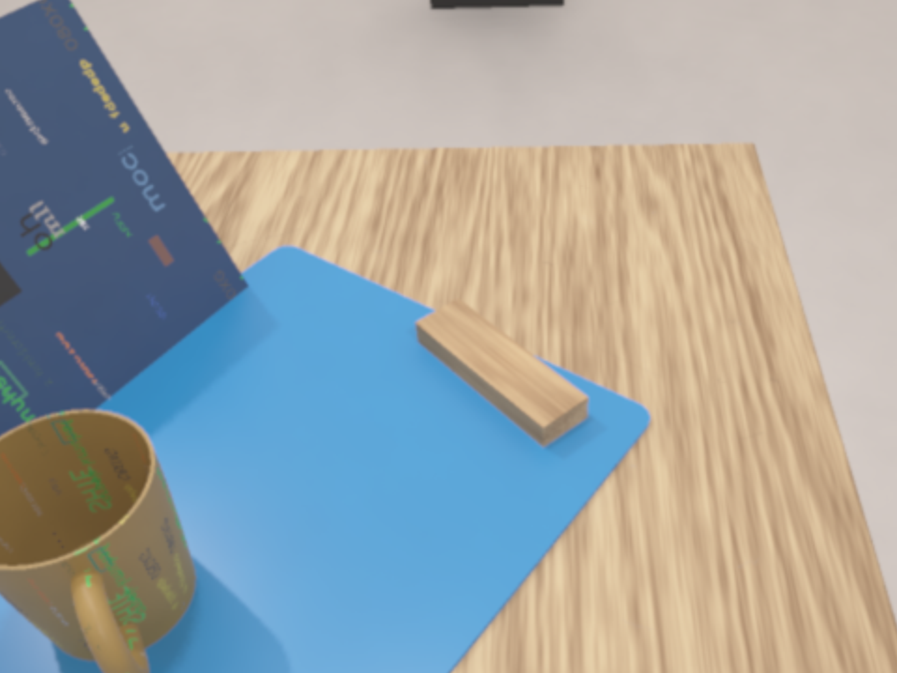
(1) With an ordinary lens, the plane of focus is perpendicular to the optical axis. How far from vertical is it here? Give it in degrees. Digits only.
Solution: 42
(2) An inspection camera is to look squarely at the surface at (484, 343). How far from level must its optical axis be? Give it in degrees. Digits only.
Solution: 90
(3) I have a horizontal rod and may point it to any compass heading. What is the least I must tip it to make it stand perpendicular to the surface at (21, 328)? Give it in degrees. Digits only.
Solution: 25
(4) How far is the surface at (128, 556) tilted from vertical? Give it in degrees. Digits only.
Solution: 4
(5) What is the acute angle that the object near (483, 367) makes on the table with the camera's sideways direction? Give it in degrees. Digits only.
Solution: 52
